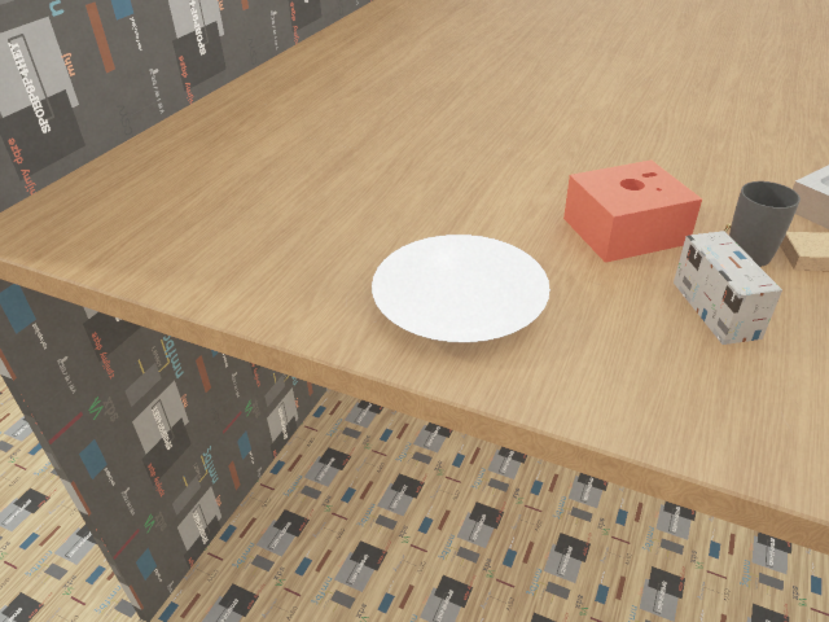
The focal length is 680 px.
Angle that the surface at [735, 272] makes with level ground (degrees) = 0°
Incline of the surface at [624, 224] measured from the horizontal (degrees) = 90°
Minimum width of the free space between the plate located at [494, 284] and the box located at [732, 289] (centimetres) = 11.5 centimetres
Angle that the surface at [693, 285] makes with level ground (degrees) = 90°
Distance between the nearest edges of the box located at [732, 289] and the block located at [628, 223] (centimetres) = 4.7 centimetres
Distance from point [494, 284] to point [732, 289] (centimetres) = 18.9 centimetres
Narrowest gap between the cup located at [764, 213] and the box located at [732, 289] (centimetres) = 3.6 centimetres
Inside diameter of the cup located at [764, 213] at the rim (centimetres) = 4.4 centimetres
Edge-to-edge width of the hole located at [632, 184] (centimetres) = 2.3 centimetres
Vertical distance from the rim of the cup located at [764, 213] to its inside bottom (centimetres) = 5.7 centimetres
